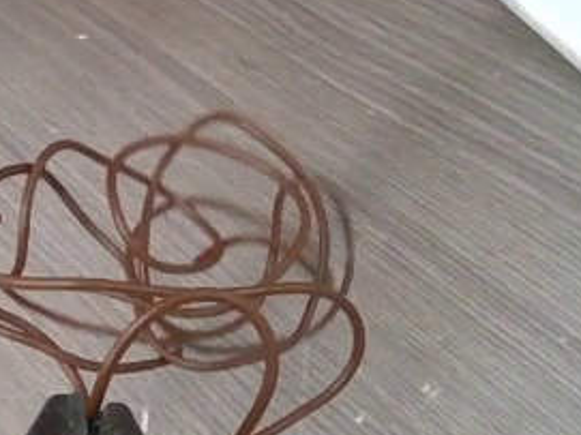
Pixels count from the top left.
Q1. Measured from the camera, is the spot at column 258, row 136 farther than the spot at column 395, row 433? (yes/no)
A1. Yes.

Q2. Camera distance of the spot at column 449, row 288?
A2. 31.4 centimetres.

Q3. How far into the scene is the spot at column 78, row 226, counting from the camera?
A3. 35.8 centimetres.

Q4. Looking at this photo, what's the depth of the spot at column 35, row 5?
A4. 41.4 centimetres.

